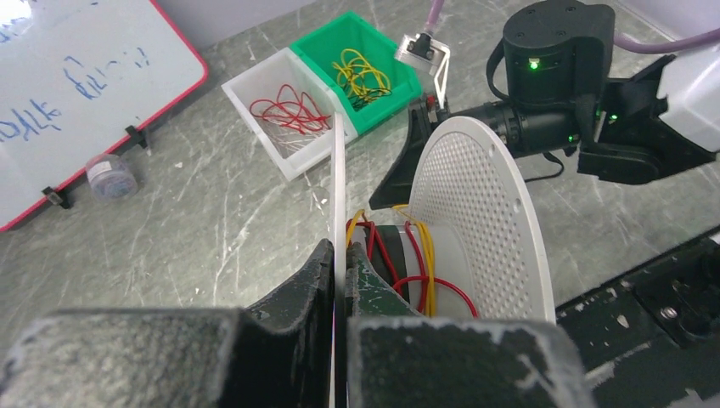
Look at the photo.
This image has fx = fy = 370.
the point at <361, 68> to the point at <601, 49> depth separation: 37.8 centimetres
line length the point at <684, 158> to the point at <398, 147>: 33.7 centimetres
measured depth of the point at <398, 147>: 54.4 centimetres
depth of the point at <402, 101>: 54.1 centimetres
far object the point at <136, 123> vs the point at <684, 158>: The point at <136, 123>
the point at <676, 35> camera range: 57.2 centimetres
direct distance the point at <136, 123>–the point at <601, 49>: 63.9 centimetres
